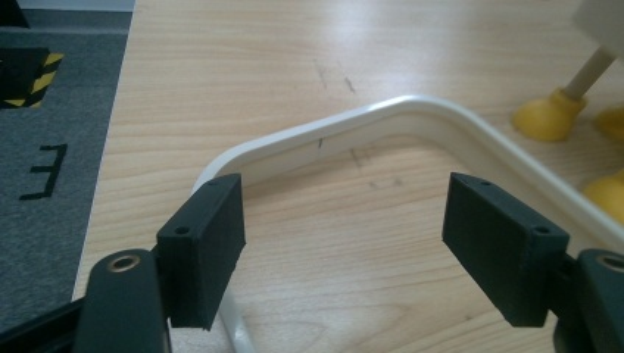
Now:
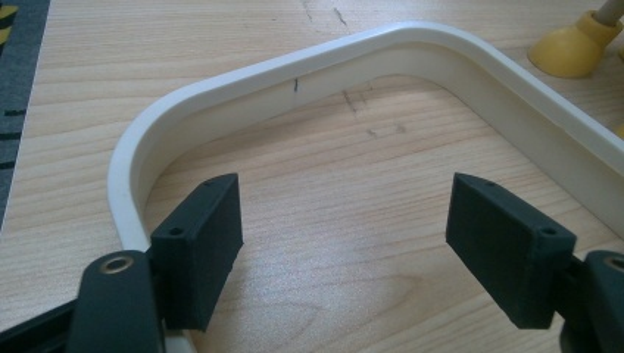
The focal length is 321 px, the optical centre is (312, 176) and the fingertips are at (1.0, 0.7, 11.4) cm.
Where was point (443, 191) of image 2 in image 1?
[432, 236]
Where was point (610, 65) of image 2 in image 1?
[583, 131]
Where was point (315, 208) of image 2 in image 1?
[325, 245]
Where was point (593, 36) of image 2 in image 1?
[563, 108]
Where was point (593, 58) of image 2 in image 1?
[565, 125]
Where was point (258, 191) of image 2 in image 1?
[278, 230]
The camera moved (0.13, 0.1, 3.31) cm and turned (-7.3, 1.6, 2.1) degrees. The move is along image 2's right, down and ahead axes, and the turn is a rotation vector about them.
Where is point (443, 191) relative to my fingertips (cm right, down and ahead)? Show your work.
In image 1: (432, 236)
Lens distortion: small
With the camera's turn undone = (432, 236) rotated by (7.3, -1.6, -2.1) degrees = (422, 190)
Disparity in x = 422 - 443 = -21 px
Pixels from centre = 422 - 312 = 110 px
Depth = (focal length · move right - pixels from centre · move ahead) / disparity = (321 · 0.13 - 110 · 3.31) / (-21) = (41.73 - 364.1) / (-21) = -322.37 / (-21) = 15.4 cm
Right of the camera = (x - centre x) · depth / focal length = (443 - 312) · 15.4 / 321 = 6.3 cm
Down from the camera = (y - centre y) · depth / focal length = (191 - 176) · 15.4 / 321 = 0.7 cm
Offset = (right, down, depth) - fingertips = (6.3, 0.7, 15.4) - (1.0, 0.7, 11.4) = (5.3, 0.0, 4.0) cm
Would the fingertips close on that exact spot? no
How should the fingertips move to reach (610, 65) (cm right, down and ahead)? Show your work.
In image 1: (583, 131)
Lens distortion: small
With the camera's turn undone = (583, 131) rotated by (7.3, -1.6, -2.1) degrees = (573, 80)
Disparity in x = 573 - 610 = -37 px
Pixels from centre = 573 - 312 = 261 px
Depth = (focal length · move right - pixels from centre · move ahead) / disparity = (321 · 0.13 - 261 · 3.31) / (-37) = (41.73 - 863.91) / (-37) = -822.18 / (-37) = 22.2 cm
Right of the camera ≈ 20.7 cm
Down from the camera ≈ -7.8 cm
Offset = (right, down, depth) - fingertips = (20.7, -7.8, 22.2) - (1.0, 0.7, 11.4) = (19.7, -8.5, 10.8) cm
Would the fingertips close on that exact spot? no
